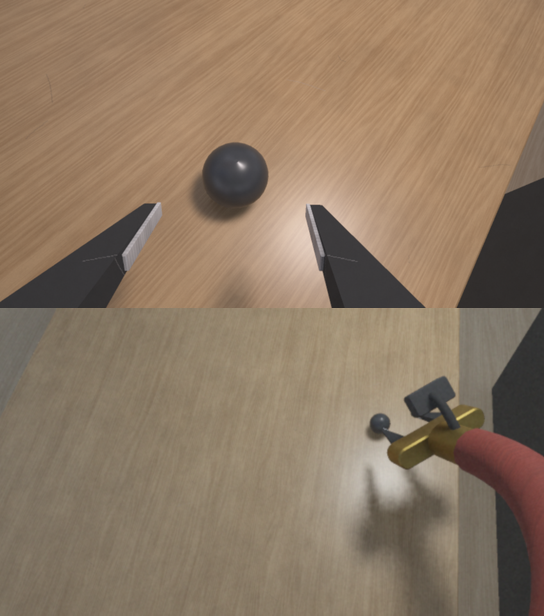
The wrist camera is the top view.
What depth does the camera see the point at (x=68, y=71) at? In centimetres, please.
Approximately 22.8 centimetres.
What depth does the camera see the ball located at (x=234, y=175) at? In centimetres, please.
Approximately 16.6 centimetres.
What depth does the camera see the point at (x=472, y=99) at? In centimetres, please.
Approximately 26.6 centimetres.
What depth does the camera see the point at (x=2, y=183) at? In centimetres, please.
Approximately 18.6 centimetres.
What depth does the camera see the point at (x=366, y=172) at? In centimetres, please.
Approximately 22.1 centimetres.
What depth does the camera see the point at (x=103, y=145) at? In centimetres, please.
Approximately 20.5 centimetres.
